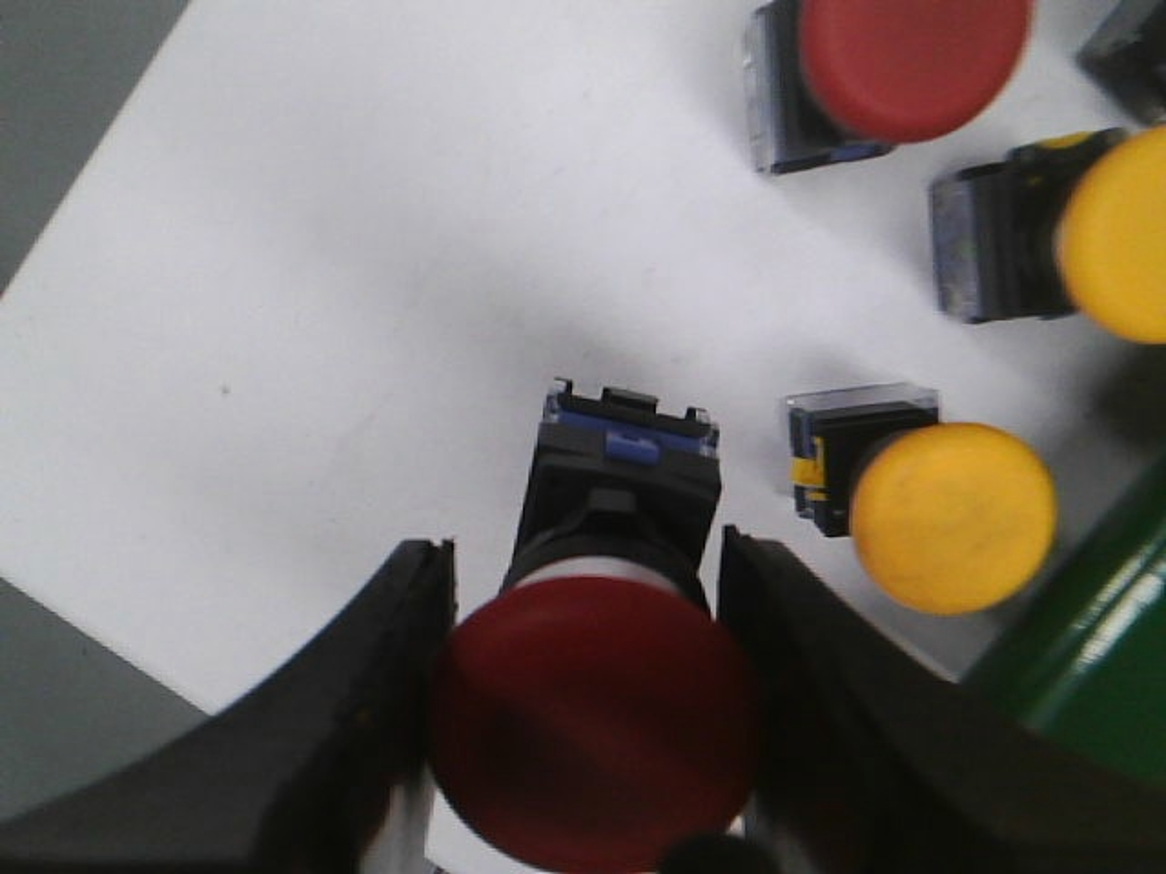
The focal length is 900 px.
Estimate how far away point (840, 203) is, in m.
0.232
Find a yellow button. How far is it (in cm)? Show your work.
Location: (953, 508)
Edges: (851, 518), (1055, 518)
Apparent size = 1055 - 851 = 204 px
Actual size: about 3.7 cm
Depth = focal length * actual size / apparent size = 900 * 3.7 / 204 = 16.3 cm
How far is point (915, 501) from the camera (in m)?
0.170
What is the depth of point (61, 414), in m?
0.239
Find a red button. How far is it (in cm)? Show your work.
Location: (900, 71)
Edges: (804, 71), (1012, 71)
Apparent size = 1012 - 804 = 208 px
Actual size: about 3.5 cm
Depth = focal length * actual size / apparent size = 900 * 3.5 / 208 = 15.1 cm
